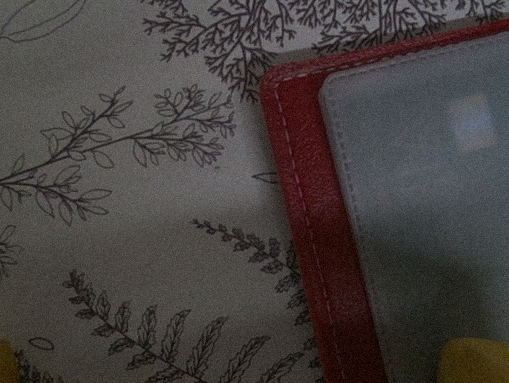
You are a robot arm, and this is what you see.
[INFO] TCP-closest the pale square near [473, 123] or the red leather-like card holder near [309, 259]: The red leather-like card holder
